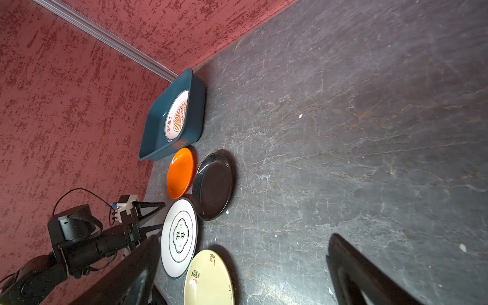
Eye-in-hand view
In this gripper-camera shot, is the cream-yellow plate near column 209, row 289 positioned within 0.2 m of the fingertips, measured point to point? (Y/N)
N
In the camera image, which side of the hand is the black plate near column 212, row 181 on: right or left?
left
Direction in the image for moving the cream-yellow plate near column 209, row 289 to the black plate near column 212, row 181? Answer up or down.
up
